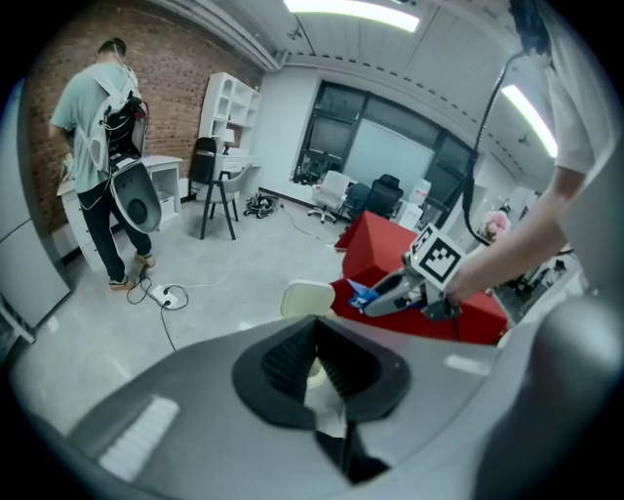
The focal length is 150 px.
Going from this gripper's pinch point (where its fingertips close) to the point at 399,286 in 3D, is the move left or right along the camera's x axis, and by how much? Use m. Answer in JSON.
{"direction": "right", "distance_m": 0.150}

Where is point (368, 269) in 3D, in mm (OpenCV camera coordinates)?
(153, 69, 392)

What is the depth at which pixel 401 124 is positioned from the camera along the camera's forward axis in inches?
85.69

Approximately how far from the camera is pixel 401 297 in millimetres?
231

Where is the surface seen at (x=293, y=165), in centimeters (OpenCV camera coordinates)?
(-38.8, -160.9, 277.9)

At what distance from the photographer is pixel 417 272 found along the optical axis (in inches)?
8.57

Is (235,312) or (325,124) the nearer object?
(235,312)

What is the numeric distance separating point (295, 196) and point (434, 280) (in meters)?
3.048

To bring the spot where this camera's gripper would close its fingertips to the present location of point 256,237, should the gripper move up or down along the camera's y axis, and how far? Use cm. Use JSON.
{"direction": "up", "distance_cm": 13.0}

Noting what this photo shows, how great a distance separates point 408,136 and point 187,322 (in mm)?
4102

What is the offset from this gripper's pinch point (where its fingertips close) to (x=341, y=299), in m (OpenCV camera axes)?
(0.094, 0.141, 0.387)

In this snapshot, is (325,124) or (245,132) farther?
(325,124)

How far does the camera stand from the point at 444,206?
2625 mm

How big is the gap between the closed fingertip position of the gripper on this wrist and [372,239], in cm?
45.5

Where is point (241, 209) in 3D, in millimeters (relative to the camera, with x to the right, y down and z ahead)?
(-1102, -538, 2102)

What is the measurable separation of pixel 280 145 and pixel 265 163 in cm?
47.4

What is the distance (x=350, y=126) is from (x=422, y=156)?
1607 mm

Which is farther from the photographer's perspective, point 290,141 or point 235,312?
point 290,141

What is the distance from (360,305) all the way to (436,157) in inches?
146.09

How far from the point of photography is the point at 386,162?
101.54 inches

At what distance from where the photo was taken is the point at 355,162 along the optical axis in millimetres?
2717

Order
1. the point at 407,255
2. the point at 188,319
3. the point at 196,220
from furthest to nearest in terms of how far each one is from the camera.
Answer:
the point at 196,220, the point at 188,319, the point at 407,255

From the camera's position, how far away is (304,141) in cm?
267.0

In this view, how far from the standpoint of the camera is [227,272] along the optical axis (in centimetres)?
111.4

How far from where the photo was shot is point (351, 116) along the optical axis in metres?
2.318

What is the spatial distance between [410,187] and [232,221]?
3.382 meters

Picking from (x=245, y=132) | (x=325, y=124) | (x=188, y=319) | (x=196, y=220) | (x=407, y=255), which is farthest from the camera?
(x=325, y=124)
